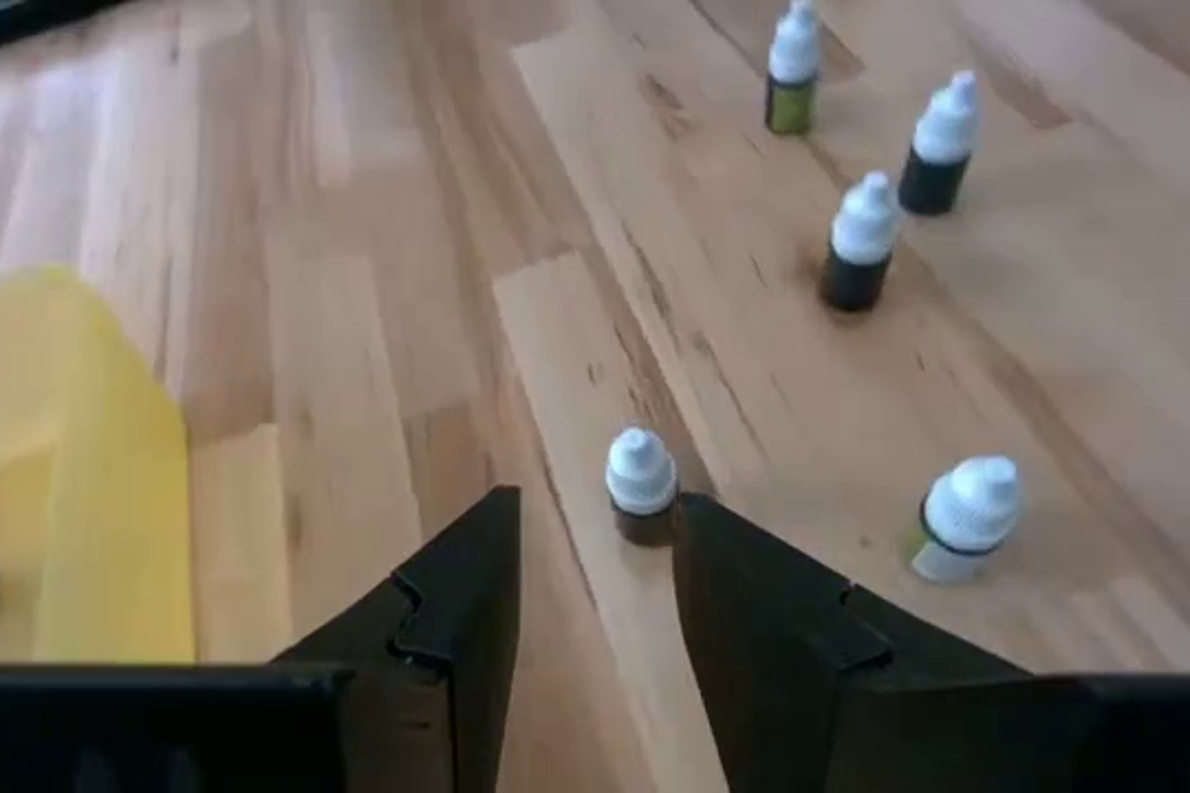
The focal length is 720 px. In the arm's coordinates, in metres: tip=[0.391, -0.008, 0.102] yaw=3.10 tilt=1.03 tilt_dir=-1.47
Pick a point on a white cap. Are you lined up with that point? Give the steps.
White cap: pixel (640, 476)
Where the gripper would land if lowered vertically: (670, 695)
Offset right in the image: about 0.001 m
Offset up in the image: about 0.040 m
Image right, in the arm's axes = (cos(yaw), sin(yaw)) = (cos(3.10), sin(3.10)) = (-0.999, 0.042)
Image up, in the arm's axes = (-sin(yaw), cos(yaw)) = (-0.042, -0.999)
Move = offset right * image right + offset up * image up = 0.001 * (-0.999, 0.042) + 0.040 * (-0.042, -0.999) = (-0.003, -0.040) m
Goal = tip + move = (0.391, -0.008) + (-0.003, -0.040) = (0.388, -0.048) m
Length of the move = sqrt((-0.003)^2 + (-0.040)^2) = 0.040 m
Lined up (within 0.02 m)? 0.040 >= 0.02, so no
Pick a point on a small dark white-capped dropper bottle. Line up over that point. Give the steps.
Small dark white-capped dropper bottle: pixel (948, 124)
Where the gripper would land if lowered vertically: (670, 695)
Offset right in the image: about 0.107 m
Offset up in the image: about 0.150 m
Image right, in the arm's axes = (cos(yaw), sin(yaw)) = (cos(3.10), sin(3.10)) = (-0.999, 0.042)
Image up, in the arm's axes = (-sin(yaw), cos(yaw)) = (-0.042, -0.999)
Move = offset right * image right + offset up * image up = 0.107 * (-0.999, 0.042) + 0.150 * (-0.042, -0.999) = (-0.113, -0.145) m
Goal = tip + move = (0.391, -0.008) + (-0.113, -0.145) = (0.278, -0.153) m
Length of the move = sqrt((-0.113)^2 + (-0.145)^2) = 0.184 m
Lined up already (within 0.02 m)? 0.184 >= 0.02, so no
